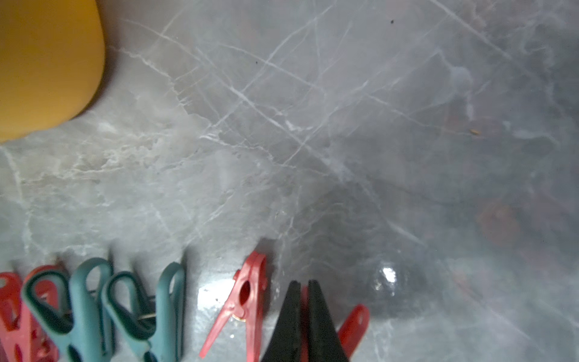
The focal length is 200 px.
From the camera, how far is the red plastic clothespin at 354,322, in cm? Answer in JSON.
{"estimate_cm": 9.5}
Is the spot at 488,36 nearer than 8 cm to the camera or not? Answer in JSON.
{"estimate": false}
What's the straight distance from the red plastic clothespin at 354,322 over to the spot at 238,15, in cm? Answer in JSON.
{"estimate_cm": 15.5}
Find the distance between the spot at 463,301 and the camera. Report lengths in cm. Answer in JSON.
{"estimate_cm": 10.3}
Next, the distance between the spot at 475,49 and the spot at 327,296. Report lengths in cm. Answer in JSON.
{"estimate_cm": 13.8}
